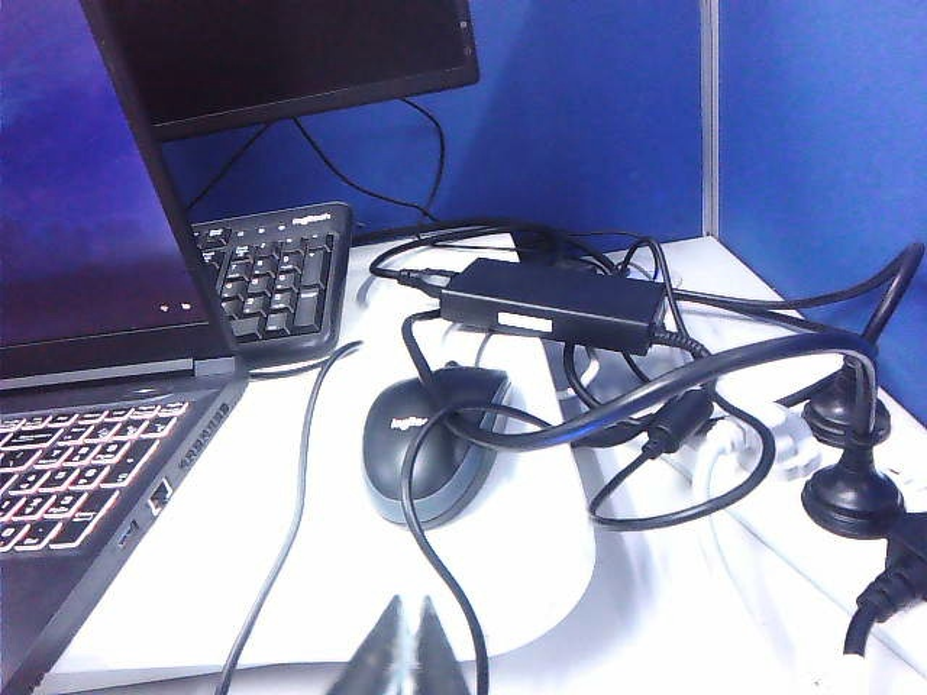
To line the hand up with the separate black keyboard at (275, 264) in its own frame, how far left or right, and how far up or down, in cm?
Left: 13.7 cm; down: 11.3 cm
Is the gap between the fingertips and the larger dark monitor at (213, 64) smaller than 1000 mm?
Yes
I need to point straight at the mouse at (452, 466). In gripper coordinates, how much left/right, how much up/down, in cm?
Left: 0.1 cm; down: 9.5 cm
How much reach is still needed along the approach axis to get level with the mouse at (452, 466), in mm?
134 mm
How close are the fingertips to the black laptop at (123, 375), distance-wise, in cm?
35.3 cm
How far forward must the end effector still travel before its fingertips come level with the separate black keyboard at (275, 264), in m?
0.362 m
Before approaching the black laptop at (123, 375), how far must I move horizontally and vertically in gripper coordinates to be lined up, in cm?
Left: 20.1 cm; down: 13.7 cm
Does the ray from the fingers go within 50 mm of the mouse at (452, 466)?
No
